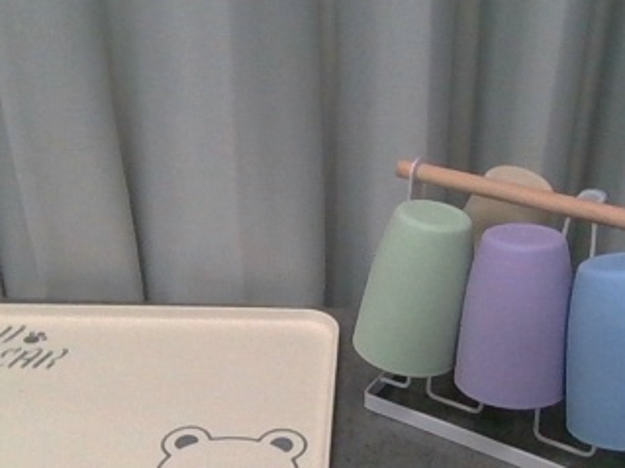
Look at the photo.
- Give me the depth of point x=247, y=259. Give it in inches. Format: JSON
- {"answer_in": 28.8}
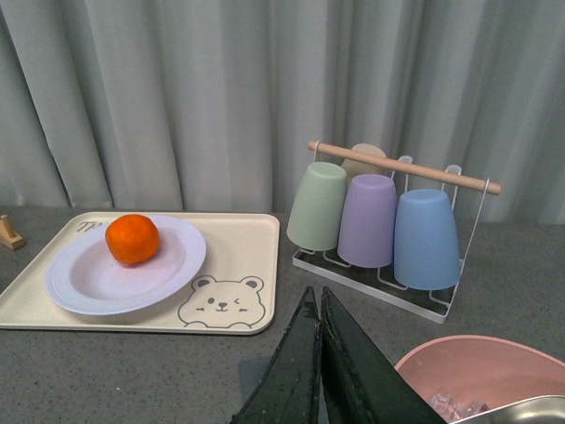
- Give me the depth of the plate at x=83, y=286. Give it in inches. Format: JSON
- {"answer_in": 20.3}
